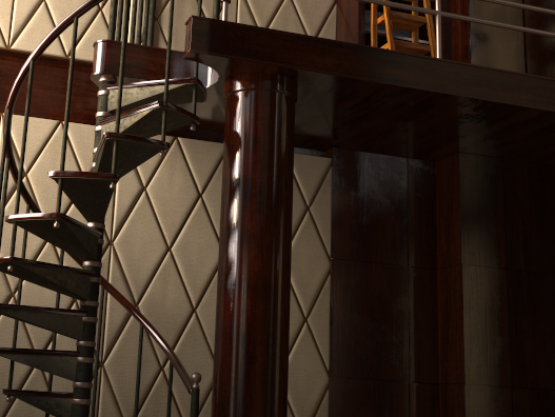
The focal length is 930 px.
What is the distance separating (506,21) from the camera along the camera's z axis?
5211 millimetres

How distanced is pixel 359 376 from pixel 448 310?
605 millimetres

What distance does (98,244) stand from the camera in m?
3.97

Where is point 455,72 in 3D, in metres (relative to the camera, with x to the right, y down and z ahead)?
(0.80, -0.62, 4.27)

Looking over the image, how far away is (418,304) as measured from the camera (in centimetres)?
518

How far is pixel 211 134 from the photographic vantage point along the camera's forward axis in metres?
4.97

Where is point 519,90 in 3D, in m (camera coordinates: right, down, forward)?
(1.11, -0.55, 4.39)

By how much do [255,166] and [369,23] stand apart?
6.08 ft

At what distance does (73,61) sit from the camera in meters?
3.72

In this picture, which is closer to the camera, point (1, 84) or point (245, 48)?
point (245, 48)

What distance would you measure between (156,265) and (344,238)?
106 centimetres

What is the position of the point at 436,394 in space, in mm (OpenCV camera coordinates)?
(831, 975, 5119)

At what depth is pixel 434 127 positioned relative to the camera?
474cm

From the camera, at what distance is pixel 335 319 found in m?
4.97

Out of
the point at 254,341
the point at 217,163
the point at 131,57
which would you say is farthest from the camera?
the point at 217,163

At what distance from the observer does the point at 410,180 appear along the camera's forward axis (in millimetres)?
5295

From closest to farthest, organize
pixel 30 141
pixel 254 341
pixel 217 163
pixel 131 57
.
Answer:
pixel 254 341, pixel 131 57, pixel 30 141, pixel 217 163

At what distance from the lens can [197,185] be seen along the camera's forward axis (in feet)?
15.8

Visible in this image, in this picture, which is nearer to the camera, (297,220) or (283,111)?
(283,111)

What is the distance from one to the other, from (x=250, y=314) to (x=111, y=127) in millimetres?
1007

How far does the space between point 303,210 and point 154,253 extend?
863 millimetres

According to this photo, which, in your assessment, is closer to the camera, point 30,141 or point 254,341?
point 254,341

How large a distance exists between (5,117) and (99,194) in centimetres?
58
